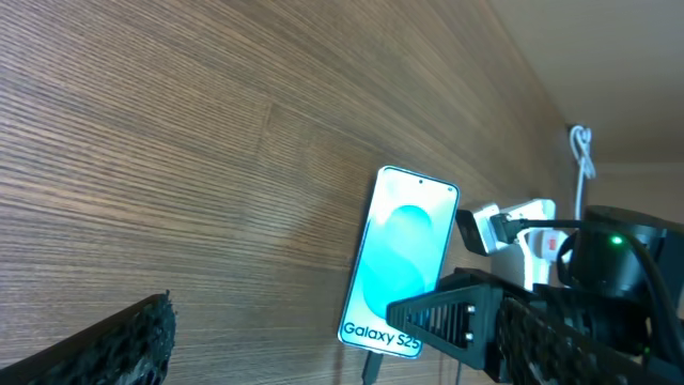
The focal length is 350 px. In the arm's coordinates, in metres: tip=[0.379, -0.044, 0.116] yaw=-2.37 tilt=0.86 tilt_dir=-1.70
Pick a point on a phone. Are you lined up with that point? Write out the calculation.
Phone: at (414, 199)
Where the gripper would land if it went straight down: (179, 257)
Error right in the image ≈ 0.170 m
Error up in the image ≈ 0.036 m
Image right, in the arm's axes = (cos(yaw), sin(yaw)) = (cos(-2.37), sin(-2.37)) = (-0.717, -0.697)
Image up, in the arm's axes = (-sin(yaw), cos(yaw)) = (0.697, -0.717)
Move = error right · image right + error up · image up = 0.170 · (-0.717, -0.697) + 0.036 · (0.697, -0.717) = (-0.097, -0.144) m
New position = tip + move = (0.379, -0.044) + (-0.097, -0.144) = (0.282, -0.188) m
Length of the move = √((-0.097)² + (-0.144)²) = 0.174 m
Lined up (within 0.02 m)? 0.174 ≥ 0.02, so no
